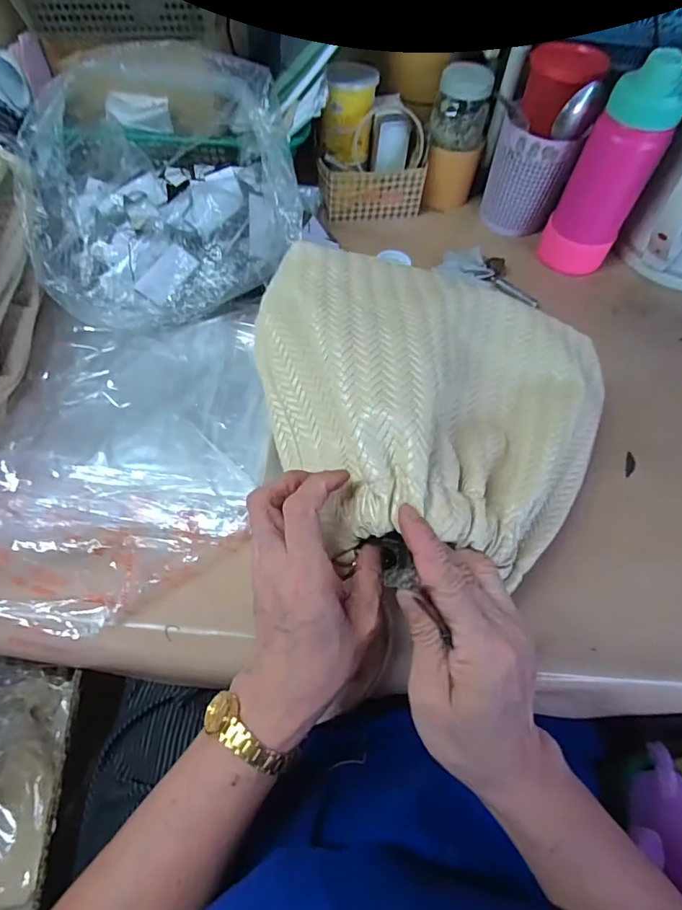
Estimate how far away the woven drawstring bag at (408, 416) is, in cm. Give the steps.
Endpoints: (255, 343), (598, 428)
Real size ≈ 24.9 cm
Apparent size = √((598 - 255)² + (428 - 343)²) = 353 px
Focal length ≈ 490 px
Distance = focal length · real size / apparent size = 490 · 24.9 / 353 = 34.6 cm
